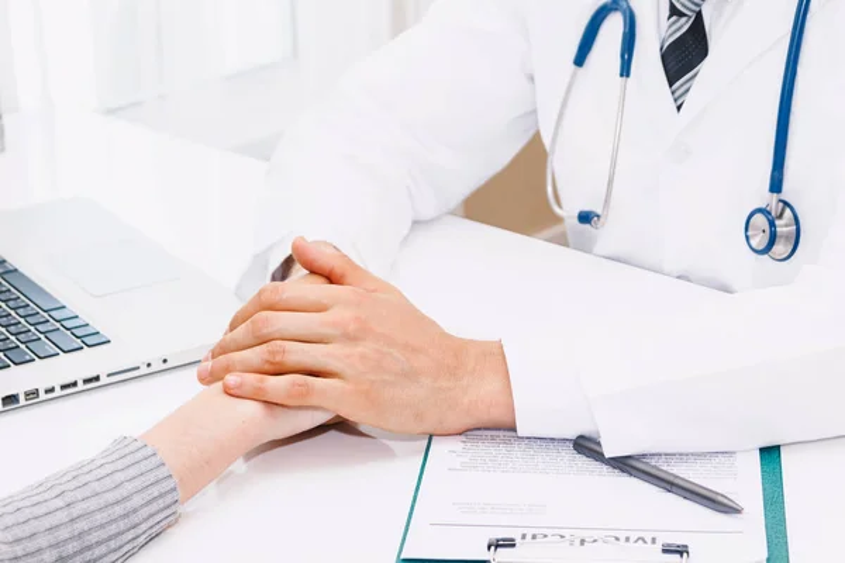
To grasp the stethoscope chest piece at [773, 231], the gripper must open about 5 cm.
The width of the pen at [658, 477] is 1 cm.
The printed document at [576, 504] and the pen at [658, 477] sit about 6 cm from each other.
In camera coordinates, the stethoscope chest piece at [773, 231] has a depth of 136 cm.
